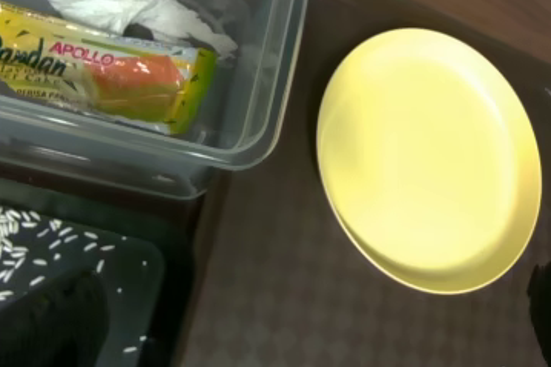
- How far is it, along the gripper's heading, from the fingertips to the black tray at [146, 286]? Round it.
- 5in
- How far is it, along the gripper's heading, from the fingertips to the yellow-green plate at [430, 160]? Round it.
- 10in
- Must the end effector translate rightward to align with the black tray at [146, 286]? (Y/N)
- N
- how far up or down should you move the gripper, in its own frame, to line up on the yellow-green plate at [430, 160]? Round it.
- Down 5in
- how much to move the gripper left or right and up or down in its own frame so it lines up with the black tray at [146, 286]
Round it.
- Left 4in and down 5in
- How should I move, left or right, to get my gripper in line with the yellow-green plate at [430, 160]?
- Right
